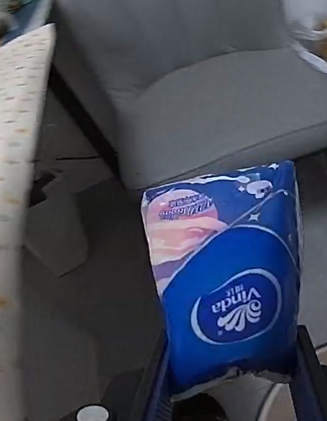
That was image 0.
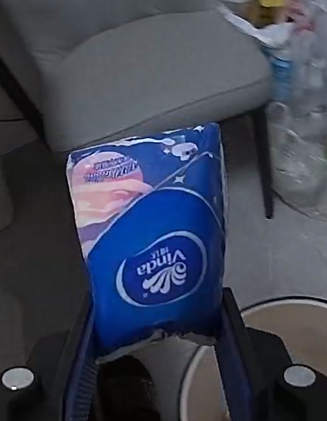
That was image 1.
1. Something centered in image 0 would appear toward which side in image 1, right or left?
left
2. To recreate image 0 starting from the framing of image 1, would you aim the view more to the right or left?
left
